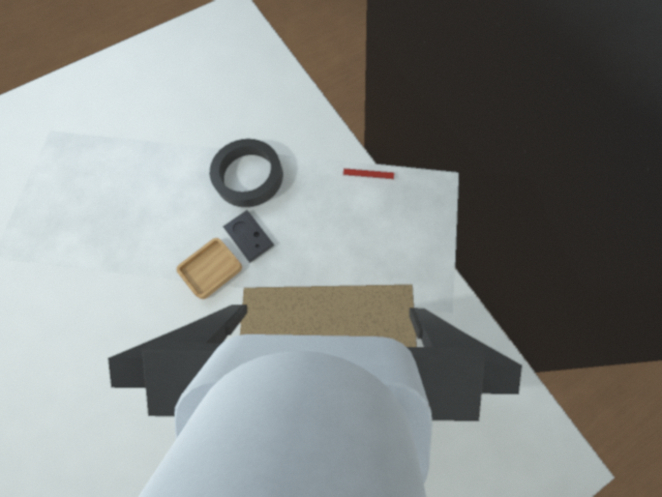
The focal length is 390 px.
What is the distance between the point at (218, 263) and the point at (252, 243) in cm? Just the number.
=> 5
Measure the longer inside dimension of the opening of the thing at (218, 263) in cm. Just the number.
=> 6
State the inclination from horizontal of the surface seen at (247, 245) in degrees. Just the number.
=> 0
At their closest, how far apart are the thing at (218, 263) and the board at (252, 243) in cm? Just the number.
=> 1
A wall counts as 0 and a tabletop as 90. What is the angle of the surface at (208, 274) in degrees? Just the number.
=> 90
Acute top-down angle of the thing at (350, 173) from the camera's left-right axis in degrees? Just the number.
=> 7
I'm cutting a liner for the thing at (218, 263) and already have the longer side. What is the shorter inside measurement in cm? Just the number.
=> 5
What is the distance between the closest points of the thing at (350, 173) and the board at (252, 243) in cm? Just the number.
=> 15
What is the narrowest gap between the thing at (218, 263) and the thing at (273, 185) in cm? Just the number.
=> 6
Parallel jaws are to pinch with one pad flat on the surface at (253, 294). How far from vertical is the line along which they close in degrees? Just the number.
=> 0
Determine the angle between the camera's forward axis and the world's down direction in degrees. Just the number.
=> 20
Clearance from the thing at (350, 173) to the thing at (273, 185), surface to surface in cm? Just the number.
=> 9
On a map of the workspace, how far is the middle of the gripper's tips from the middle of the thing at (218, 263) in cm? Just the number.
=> 23
